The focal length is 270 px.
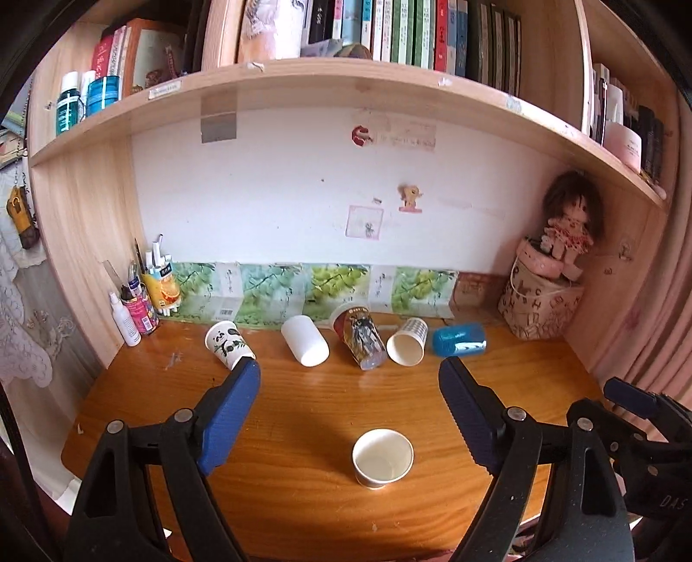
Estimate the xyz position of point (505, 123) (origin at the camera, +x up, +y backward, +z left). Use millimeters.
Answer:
(214, -250, -205)

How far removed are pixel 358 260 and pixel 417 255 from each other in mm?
135

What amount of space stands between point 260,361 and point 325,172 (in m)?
0.388

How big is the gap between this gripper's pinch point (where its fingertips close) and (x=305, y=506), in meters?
0.291

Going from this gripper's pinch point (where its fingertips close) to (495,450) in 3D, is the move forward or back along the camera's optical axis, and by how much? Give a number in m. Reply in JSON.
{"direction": "back", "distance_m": 0.070}

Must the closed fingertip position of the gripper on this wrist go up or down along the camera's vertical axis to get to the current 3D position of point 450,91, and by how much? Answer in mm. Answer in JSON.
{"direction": "up", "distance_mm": 204}

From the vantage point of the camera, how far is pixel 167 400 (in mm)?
366

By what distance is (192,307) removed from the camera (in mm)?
589

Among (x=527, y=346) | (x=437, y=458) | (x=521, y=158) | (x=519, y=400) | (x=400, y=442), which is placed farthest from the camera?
(x=527, y=346)

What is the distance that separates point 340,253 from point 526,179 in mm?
481

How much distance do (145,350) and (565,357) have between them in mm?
1014

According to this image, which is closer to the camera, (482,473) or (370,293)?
(482,473)

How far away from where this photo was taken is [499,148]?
17.58 inches

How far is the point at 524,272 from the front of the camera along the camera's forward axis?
53.5 cm

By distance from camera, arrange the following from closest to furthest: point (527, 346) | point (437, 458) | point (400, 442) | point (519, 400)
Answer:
point (400, 442), point (437, 458), point (519, 400), point (527, 346)

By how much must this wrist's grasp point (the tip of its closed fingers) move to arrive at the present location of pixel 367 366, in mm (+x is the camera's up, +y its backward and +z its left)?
(-106, -338, -37)

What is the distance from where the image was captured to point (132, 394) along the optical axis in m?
0.355

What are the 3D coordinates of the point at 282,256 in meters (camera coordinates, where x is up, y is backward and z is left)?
(0.074, -0.584, 0.146)

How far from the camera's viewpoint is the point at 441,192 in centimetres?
51.0

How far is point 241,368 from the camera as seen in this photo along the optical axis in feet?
0.336

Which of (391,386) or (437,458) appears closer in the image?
(437,458)

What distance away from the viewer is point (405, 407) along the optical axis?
1.353 feet

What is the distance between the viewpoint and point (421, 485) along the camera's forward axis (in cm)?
29.3

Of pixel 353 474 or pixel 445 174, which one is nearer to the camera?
pixel 353 474

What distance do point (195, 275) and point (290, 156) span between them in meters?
0.379

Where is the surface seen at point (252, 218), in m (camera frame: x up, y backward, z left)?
(0.152, -0.531, 0.201)

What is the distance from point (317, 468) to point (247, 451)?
0.354ft
